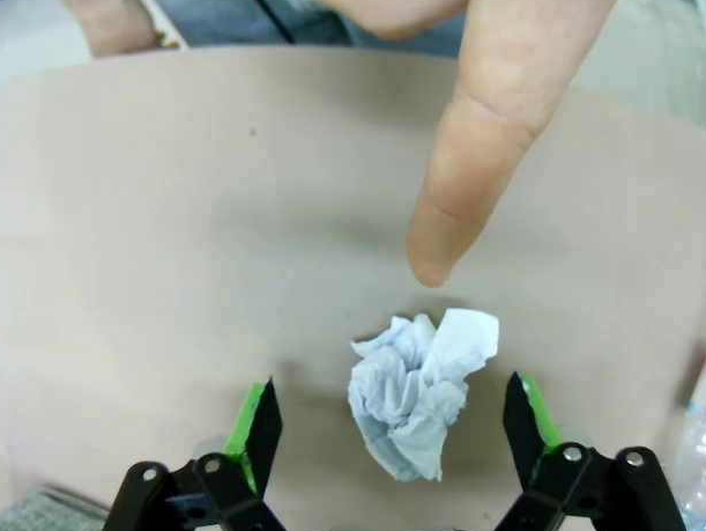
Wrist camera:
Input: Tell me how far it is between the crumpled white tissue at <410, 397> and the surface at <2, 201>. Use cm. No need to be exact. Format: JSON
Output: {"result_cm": 26}
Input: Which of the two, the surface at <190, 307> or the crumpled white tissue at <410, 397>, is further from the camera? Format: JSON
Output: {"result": "surface at <190, 307>"}
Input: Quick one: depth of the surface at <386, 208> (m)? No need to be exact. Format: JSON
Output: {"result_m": 0.17}
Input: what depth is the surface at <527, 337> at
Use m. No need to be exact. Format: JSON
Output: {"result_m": 0.17}
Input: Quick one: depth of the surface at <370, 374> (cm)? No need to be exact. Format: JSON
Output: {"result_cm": 15}
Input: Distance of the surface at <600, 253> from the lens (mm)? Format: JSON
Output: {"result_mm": 166}
